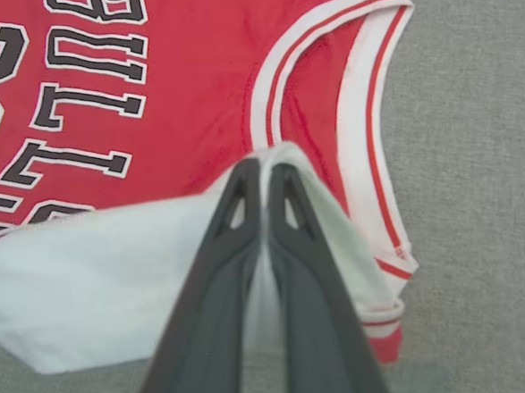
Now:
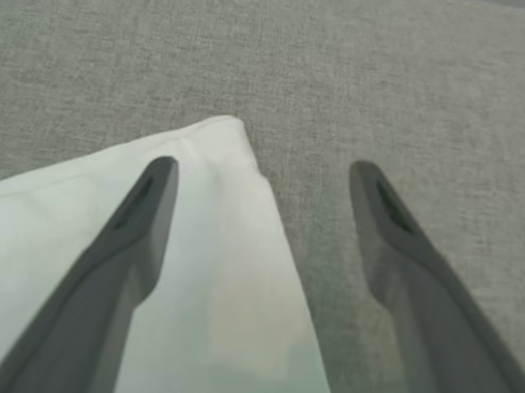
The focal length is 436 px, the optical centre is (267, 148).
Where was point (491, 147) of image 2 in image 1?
out of view
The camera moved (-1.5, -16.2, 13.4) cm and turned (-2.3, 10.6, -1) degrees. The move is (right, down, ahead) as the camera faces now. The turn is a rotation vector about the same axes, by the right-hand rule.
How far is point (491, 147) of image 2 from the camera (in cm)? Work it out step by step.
Same point in image 1: out of view, so can't triangulate
Estimated depth ≈ 14.2 cm
